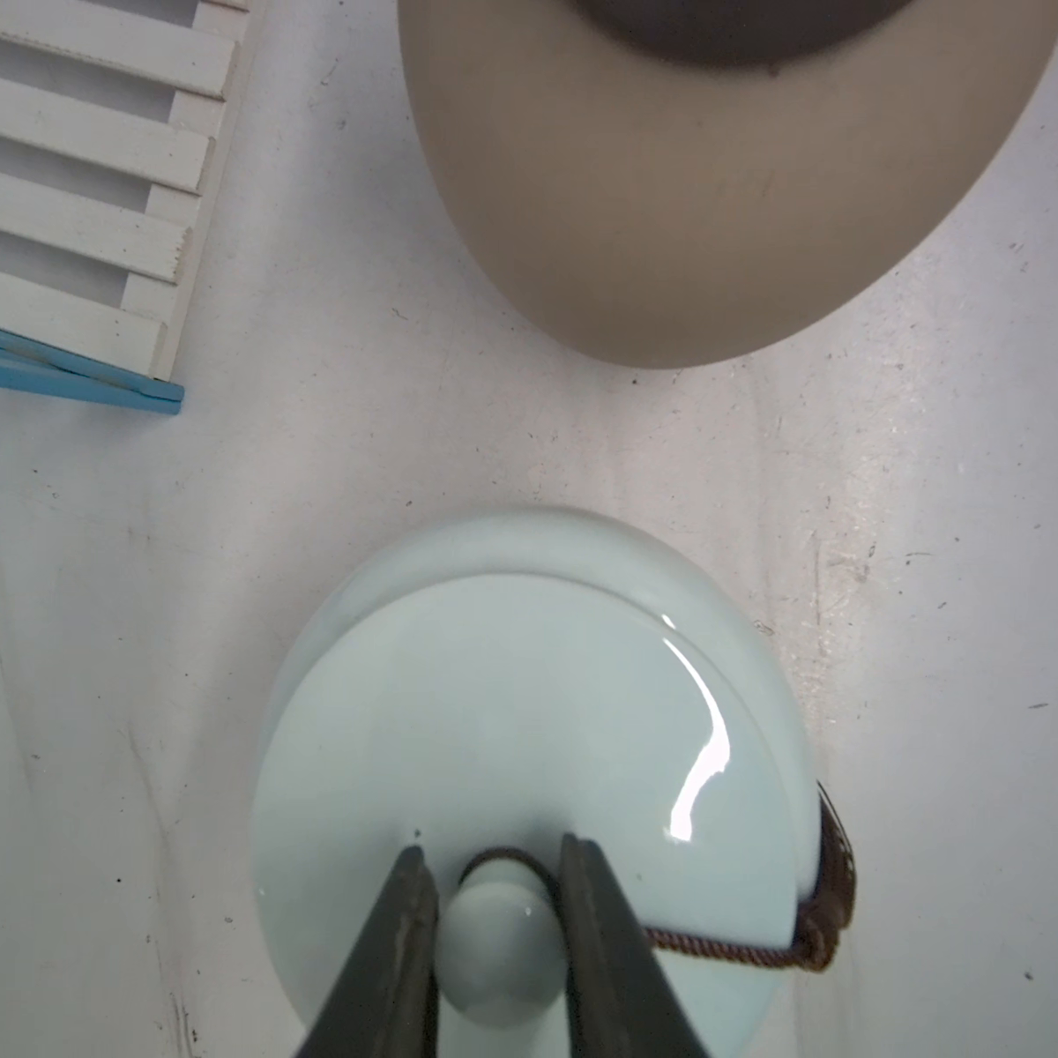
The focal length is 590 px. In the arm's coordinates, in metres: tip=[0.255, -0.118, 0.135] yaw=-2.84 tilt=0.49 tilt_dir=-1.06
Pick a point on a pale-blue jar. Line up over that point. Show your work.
Pale-blue jar: pixel (527, 716)
Where the gripper would land: (486, 866)
Offset right in the image: about 0.007 m
Offset up in the image: about 0.024 m
Image right, in the arm's axes = (cos(yaw), sin(yaw)) = (cos(-2.84), sin(-2.84)) = (-0.955, -0.297)
Image up, in the arm's axes = (-sin(yaw), cos(yaw)) = (0.297, -0.955)
Move = offset right * image right + offset up * image up = 0.007 * (-0.955, -0.297) + 0.024 * (0.297, -0.955) = (0.000, -0.025) m
Goal = tip + move = (0.255, -0.118) + (0.000, -0.025) = (0.255, -0.143) m
Length of the move = sqrt(0.000^2 + (-0.025)^2) = 0.025 m
Lined up before moving (within 0.02 m)? 0.025 >= 0.02, so no
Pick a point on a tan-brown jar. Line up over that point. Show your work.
Tan-brown jar: pixel (711, 211)
Where the gripper would land: (486, 866)
Offset right in the image: about 0.037 m
Offset up in the image: about 0.099 m
Image right, in the arm's axes = (cos(yaw), sin(yaw)) = (cos(-2.84), sin(-2.84)) = (-0.955, -0.297)
Image up, in the arm's axes = (-sin(yaw), cos(yaw)) = (0.297, -0.955)
Move = offset right * image right + offset up * image up = 0.037 * (-0.955, -0.297) + 0.099 * (0.297, -0.955) = (-0.006, -0.106) m
Goal = tip + move = (0.255, -0.118) + (-0.006, -0.106) = (0.249, -0.224) m
Length of the move = sqrt((-0.006)^2 + (-0.106)^2) = 0.106 m
Lined up before moving (within 0.02 m)? 0.106 >= 0.02, so no
